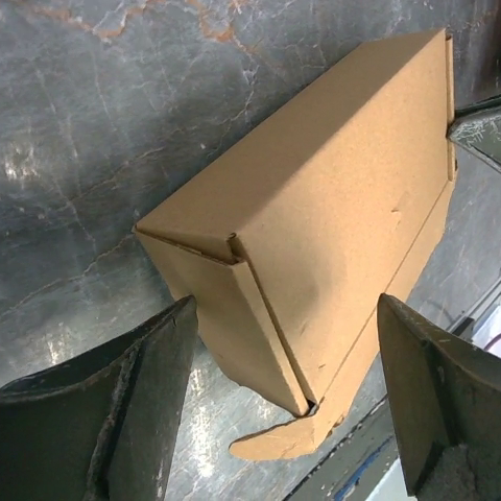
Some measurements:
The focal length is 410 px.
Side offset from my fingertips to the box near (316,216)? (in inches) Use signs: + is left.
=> -0.4
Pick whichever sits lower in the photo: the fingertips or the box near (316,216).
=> the fingertips
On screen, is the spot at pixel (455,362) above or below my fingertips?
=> below
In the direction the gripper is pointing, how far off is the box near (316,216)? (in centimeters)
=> 1.7
